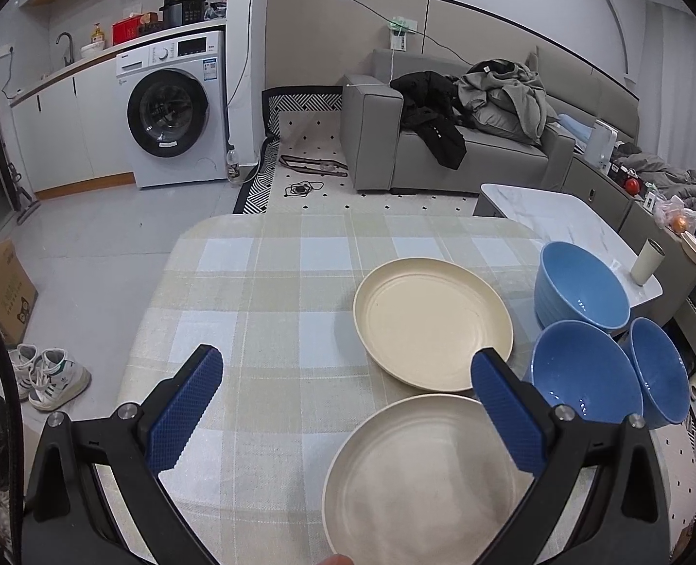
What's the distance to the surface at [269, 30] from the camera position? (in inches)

It's roughly 56.9 in from the lens.

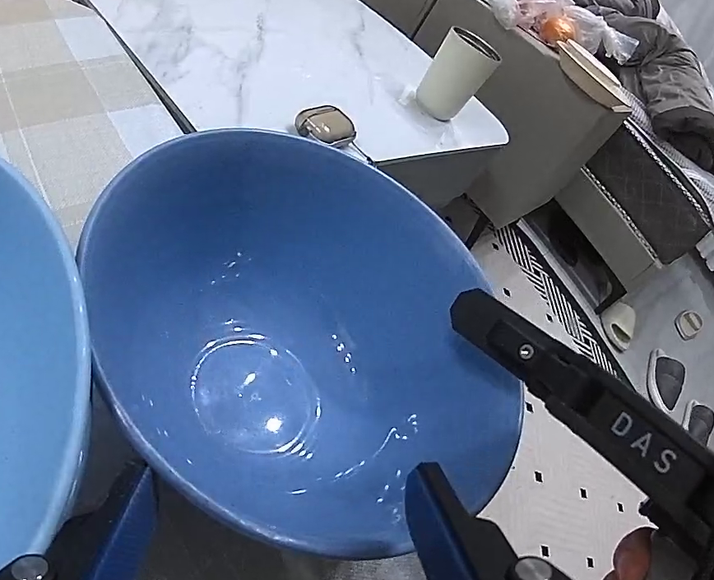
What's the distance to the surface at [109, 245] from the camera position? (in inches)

It's roughly 7.0 in from the lens.

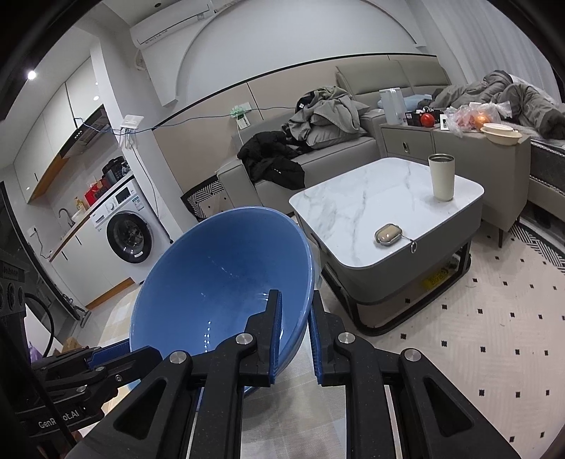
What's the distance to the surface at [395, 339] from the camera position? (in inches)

It's roughly 27.1 in from the lens.

